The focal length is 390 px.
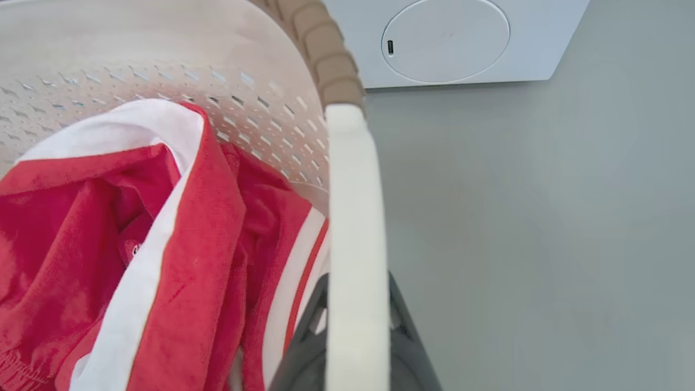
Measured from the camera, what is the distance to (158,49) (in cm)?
17.9

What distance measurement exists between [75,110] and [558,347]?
0.380 metres

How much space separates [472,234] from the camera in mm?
365

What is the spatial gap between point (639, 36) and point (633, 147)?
12.1 cm

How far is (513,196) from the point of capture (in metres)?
0.369

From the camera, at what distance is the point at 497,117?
0.401 meters

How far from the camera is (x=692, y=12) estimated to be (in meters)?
0.389

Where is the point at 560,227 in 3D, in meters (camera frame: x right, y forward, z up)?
(0.195, 0.348, -0.029)

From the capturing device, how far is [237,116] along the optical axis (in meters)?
0.198

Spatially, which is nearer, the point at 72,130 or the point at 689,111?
the point at 72,130

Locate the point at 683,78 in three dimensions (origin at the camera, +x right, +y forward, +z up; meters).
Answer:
(0.318, 0.368, 0.111)

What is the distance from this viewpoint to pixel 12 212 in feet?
0.585

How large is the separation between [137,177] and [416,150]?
0.922 ft

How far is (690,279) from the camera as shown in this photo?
30.1 centimetres

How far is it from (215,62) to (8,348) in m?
0.160

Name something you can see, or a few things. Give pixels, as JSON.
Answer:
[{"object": "round cover", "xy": [446, 39]}]

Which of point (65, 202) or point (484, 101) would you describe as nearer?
point (65, 202)

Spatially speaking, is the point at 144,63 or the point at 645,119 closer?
the point at 144,63
